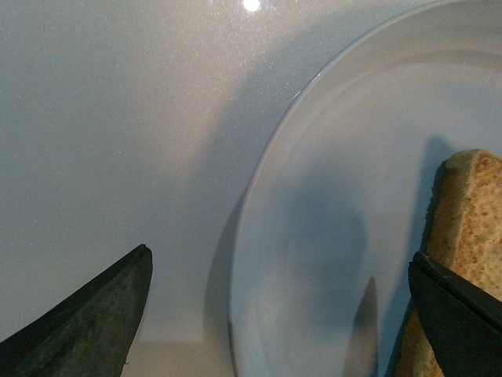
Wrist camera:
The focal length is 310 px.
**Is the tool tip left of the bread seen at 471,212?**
yes

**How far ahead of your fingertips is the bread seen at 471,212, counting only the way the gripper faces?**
Looks like 1.3 centimeters.

